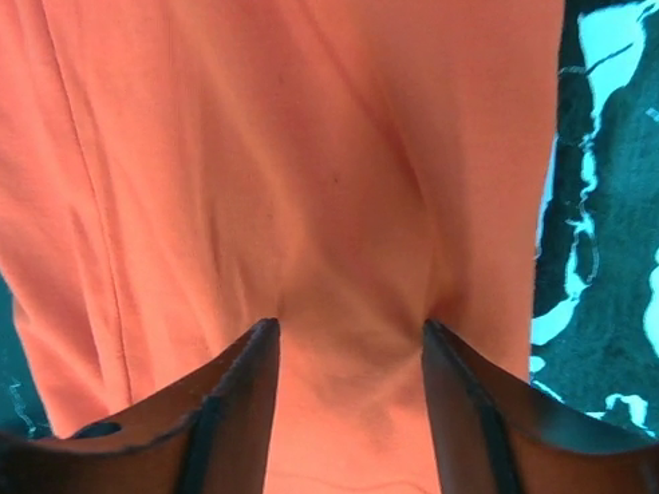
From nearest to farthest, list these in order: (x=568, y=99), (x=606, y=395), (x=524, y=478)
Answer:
1. (x=524, y=478)
2. (x=568, y=99)
3. (x=606, y=395)

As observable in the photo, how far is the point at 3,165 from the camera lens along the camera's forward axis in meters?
0.161

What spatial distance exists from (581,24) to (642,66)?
16mm

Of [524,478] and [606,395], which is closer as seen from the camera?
[524,478]

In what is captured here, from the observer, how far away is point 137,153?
0.145 metres

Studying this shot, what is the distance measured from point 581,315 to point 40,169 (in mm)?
160

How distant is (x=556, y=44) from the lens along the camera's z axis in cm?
11.2

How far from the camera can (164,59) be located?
0.448ft

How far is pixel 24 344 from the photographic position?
7.23 inches

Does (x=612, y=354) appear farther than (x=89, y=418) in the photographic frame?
No

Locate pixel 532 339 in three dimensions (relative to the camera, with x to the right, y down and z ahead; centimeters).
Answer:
(5.7, 2.6, 14.4)

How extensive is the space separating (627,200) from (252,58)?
0.320 ft

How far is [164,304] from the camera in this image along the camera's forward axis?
0.528ft

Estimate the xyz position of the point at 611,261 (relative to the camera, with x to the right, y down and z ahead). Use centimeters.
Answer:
(7.2, 0.4, 13.0)

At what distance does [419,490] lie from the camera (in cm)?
16.7

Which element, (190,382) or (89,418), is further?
(89,418)

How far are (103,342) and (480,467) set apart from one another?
0.437 ft

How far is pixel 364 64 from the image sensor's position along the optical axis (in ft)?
0.413

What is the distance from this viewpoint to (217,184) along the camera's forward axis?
14.4 centimetres

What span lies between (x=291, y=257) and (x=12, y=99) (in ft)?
0.301

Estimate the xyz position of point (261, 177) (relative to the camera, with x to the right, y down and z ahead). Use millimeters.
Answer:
(-18, -18, 140)

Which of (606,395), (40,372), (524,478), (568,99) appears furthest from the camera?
(40,372)

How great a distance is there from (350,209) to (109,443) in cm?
8.6
